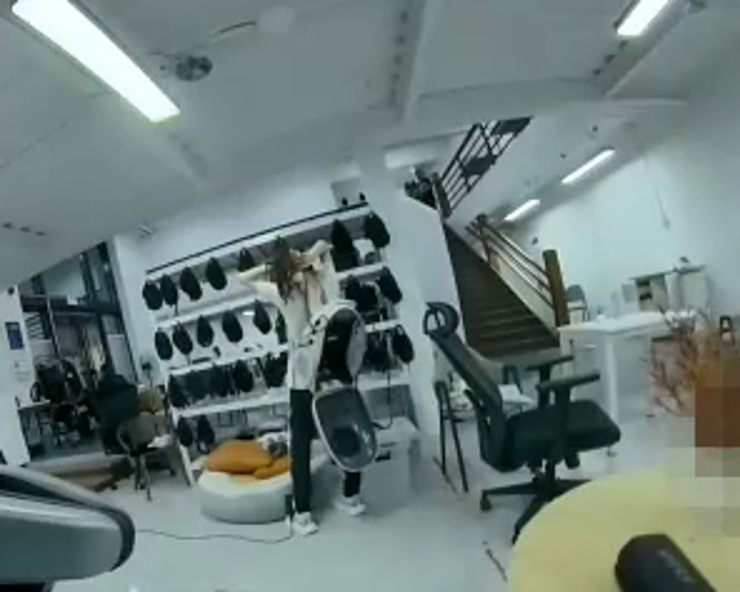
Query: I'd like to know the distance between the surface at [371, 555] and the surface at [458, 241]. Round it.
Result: Roughly 549 cm
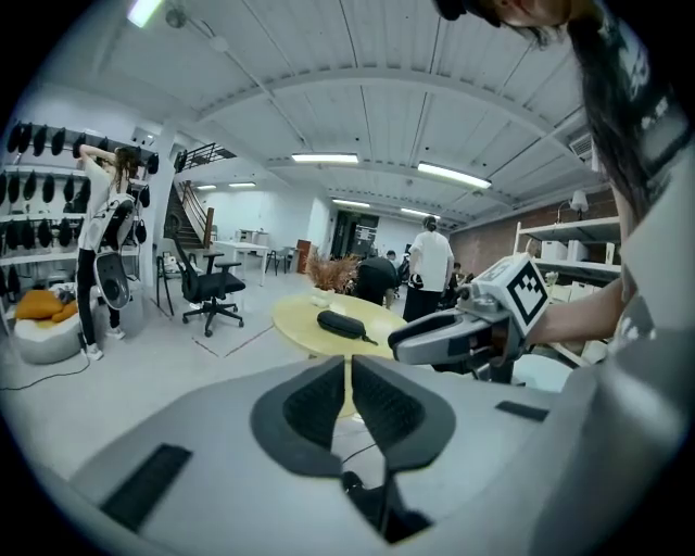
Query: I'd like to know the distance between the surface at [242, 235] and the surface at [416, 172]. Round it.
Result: Roughly 489 cm
